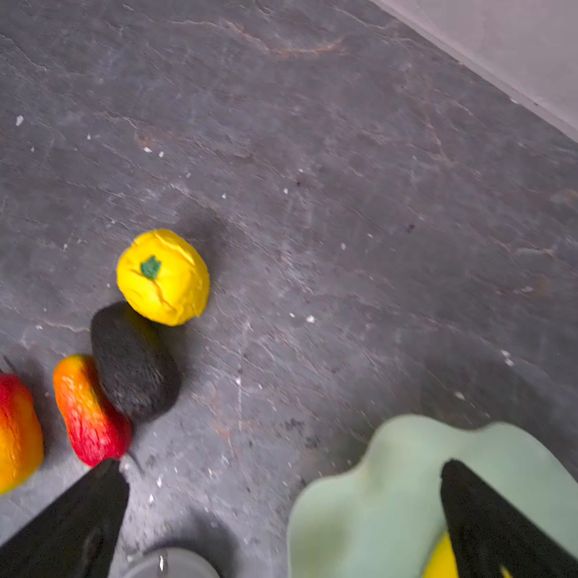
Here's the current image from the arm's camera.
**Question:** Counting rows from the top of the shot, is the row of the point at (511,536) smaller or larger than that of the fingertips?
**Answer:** Larger

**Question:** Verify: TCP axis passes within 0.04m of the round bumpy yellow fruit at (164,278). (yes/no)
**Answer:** No

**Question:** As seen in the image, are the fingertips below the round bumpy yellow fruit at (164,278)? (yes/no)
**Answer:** Yes

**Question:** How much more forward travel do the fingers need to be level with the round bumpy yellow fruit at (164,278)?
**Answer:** About 14.2cm

